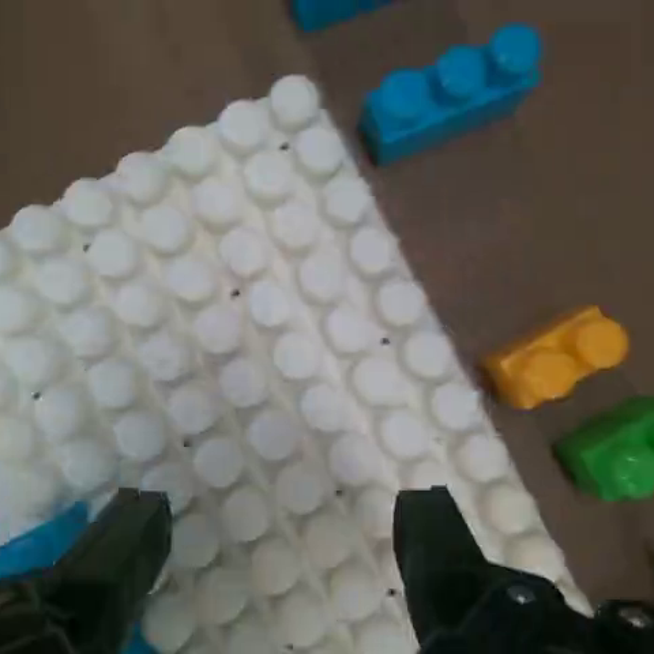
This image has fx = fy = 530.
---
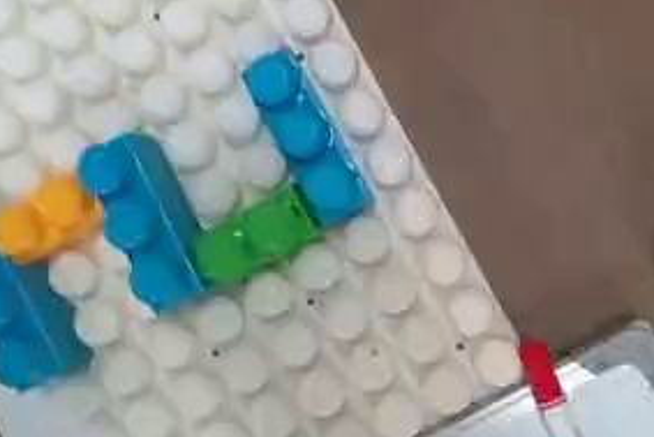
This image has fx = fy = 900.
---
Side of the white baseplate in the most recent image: left.
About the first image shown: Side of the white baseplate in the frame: left.
